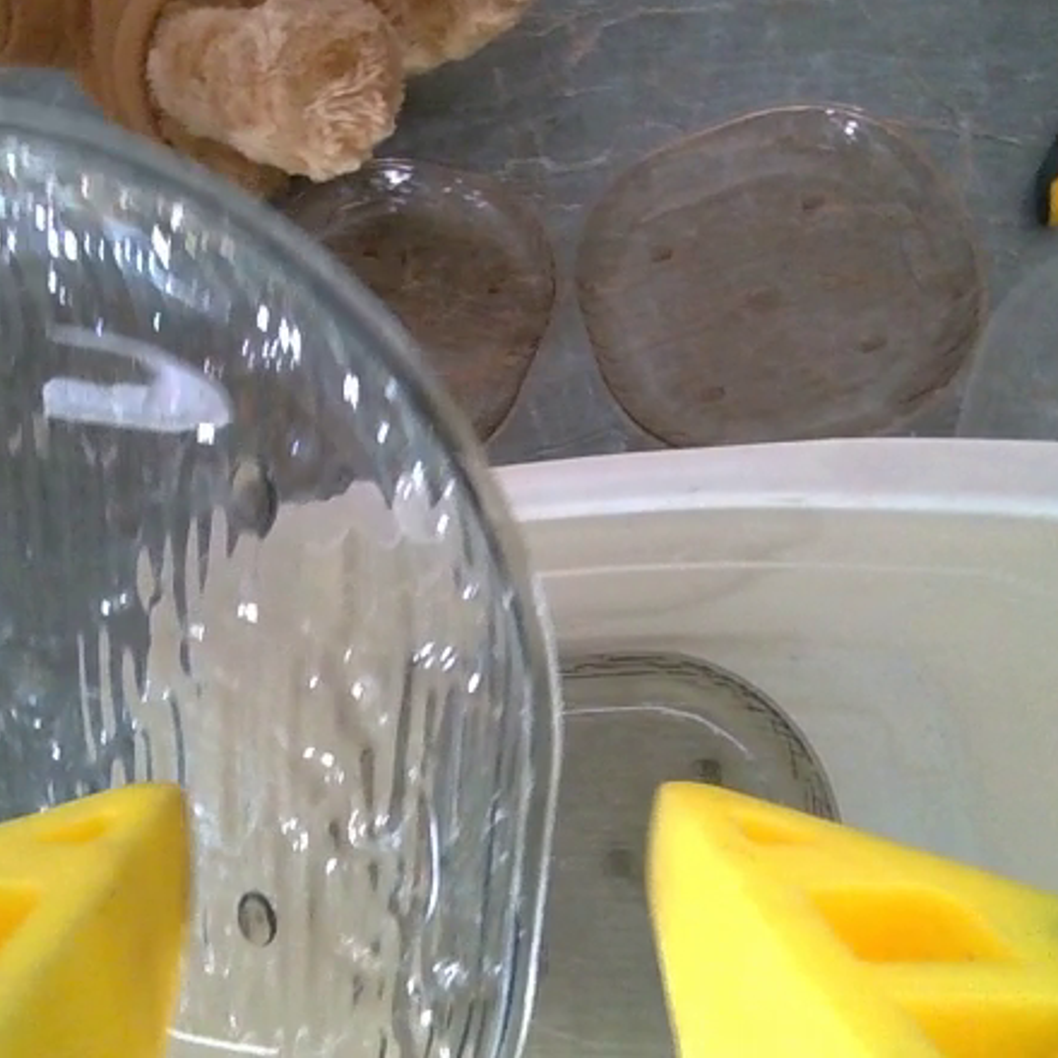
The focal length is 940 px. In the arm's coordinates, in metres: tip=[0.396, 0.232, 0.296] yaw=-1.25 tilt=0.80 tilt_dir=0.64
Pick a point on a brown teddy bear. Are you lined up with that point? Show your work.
Brown teddy bear: at (270, 3)
Where the gripper would land if it went straight down: (652, 781)
Error right in the picture ≈ -0.099 m
Error up in the picture ≈ 0.255 m
Picture right, in the arm's axes = (cos(yaw), sin(yaw)) = (cos(-1.25), sin(-1.25)) = (0.315, -0.949)
Picture up, in the arm's axes = (-sin(yaw), cos(yaw)) = (0.949, 0.315)
Move = error right × picture right + error up × picture up = -0.099 × (0.315, -0.949) + 0.255 × (0.949, 0.315) = (0.211, 0.174) m
New position = tip + move = (0.396, 0.232) + (0.211, 0.174) = (0.607, 0.406) m
Length of the move = √(0.211² + 0.174²) = 0.273 m
Lined up (within 0.02 m)? 0.273 ≥ 0.02, so no
